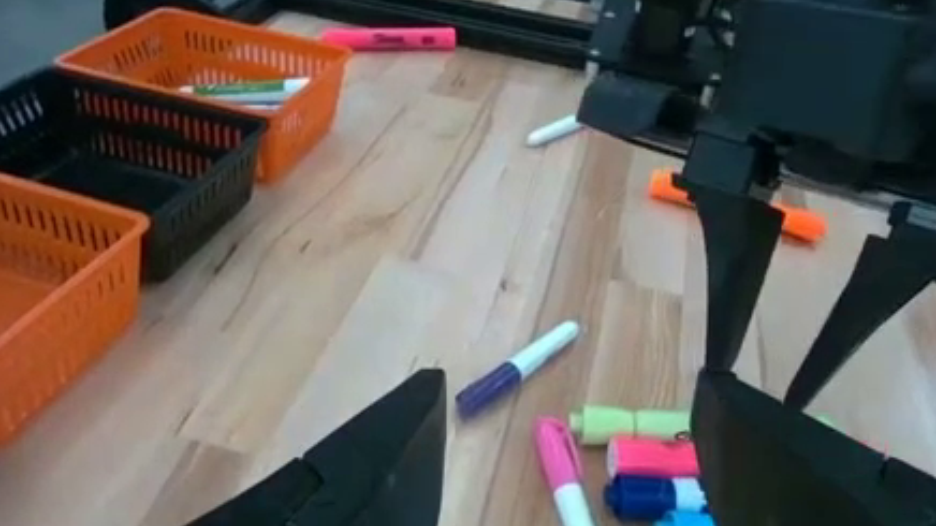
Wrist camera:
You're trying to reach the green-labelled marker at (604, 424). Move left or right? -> right
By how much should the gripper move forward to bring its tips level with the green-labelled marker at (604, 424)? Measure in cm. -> 18.4
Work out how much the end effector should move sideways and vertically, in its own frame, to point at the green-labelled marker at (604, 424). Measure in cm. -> 3.2 right and 11.5 down
